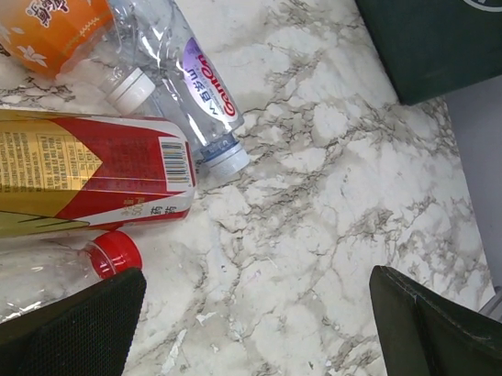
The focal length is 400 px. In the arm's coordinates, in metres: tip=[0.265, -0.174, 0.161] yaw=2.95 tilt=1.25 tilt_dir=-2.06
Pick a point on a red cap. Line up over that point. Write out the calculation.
Red cap: at (113, 251)
Spot straight below the gripper: (104, 299)
Error right in the picture ≈ -0.015 m, ignoring height (the point only appears right of the landing spot because of the viewpoint)
Error up in the picture ≈ 0.023 m
Picture right, in the arm's axes = (cos(yaw), sin(yaw)) = (cos(2.95), sin(2.95)) = (-0.982, 0.190)
Picture up, in the arm's axes = (-sin(yaw), cos(yaw)) = (-0.190, -0.982)
Move = error right * picture right + error up * picture up = -0.015 * (-0.982, 0.190) + 0.023 * (-0.190, -0.982) = (0.010, -0.025) m
Goal = tip + move = (0.265, -0.174) + (0.010, -0.025) = (0.275, -0.199) m
Length of the move = sqrt(0.010^2 + (-0.025)^2) = 0.027 m
Already lined up (within 0.02 m)? 0.027 >= 0.02, so no
